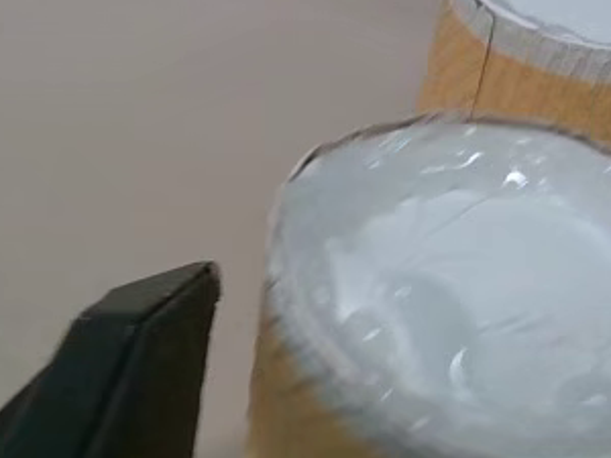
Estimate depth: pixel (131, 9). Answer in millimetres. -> 285
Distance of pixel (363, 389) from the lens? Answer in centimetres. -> 7.3
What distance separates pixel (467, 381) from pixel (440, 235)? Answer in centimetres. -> 2.0
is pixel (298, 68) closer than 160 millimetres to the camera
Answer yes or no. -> no
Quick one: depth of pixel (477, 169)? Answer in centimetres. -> 9.5
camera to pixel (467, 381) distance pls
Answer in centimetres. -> 7.3
